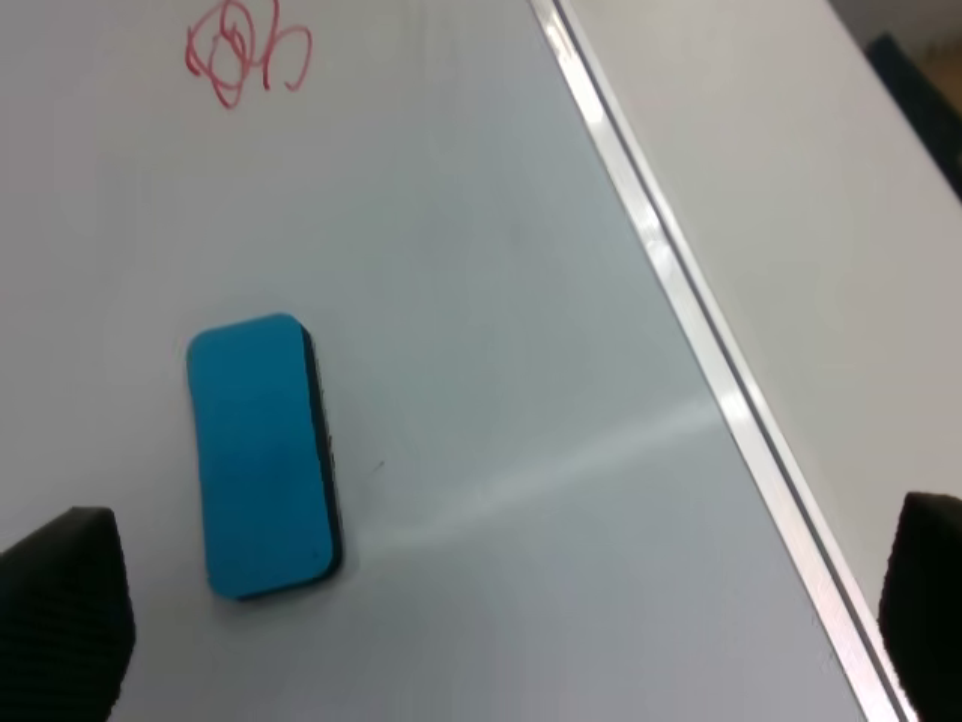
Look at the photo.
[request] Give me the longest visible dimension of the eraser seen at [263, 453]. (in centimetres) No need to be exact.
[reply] 12
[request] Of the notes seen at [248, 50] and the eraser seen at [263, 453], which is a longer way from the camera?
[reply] notes
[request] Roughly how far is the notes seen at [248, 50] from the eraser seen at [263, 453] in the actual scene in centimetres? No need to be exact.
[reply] 25
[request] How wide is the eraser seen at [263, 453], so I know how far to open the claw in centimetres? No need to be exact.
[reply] 6
